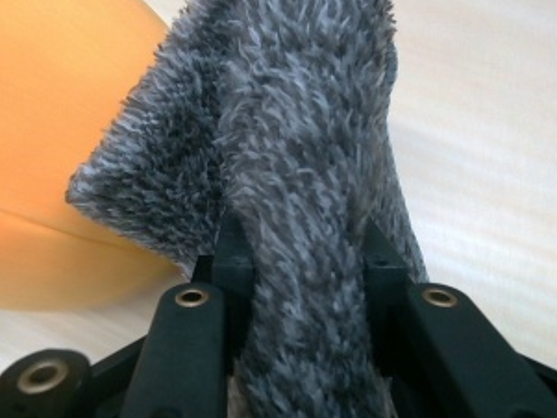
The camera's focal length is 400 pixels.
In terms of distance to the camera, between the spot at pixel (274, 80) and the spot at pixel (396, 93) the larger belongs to the spot at pixel (396, 93).
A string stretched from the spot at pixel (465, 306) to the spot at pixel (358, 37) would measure 5 cm.
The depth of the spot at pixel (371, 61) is 8 cm.
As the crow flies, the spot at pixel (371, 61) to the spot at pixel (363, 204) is 3 cm.
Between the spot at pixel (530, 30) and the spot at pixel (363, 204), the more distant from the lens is the spot at pixel (530, 30).
